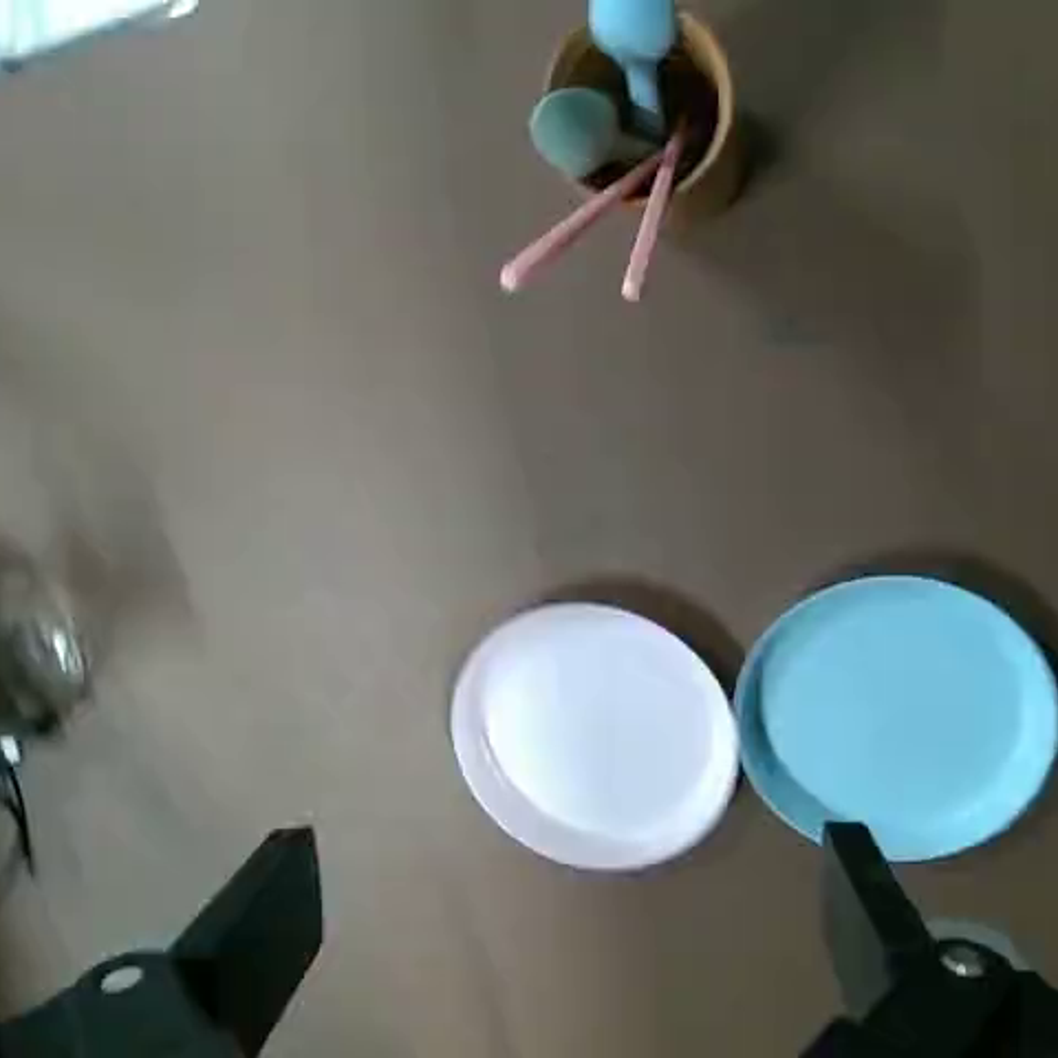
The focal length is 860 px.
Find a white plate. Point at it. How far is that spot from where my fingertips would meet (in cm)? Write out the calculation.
Where the fingertips would meet: pixel (577, 831), depth: about 15.6 cm
White plate: pixel (594, 737), depth: about 55.5 cm
Ahead = object depth - fingertip depth = 55.5 - 15.6 = 39.9 cm
Right of the fingertips: about -1.1 cm
Down from the fingertips: about 7.8 cm
Distance = sqrt(ahead^2 + right^2 + down^2) = sqrt(39.9^2 + (-1.1)^2 + 7.8^2) = 40.7 cm
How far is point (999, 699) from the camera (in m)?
0.498
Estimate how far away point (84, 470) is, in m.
0.586
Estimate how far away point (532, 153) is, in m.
0.476
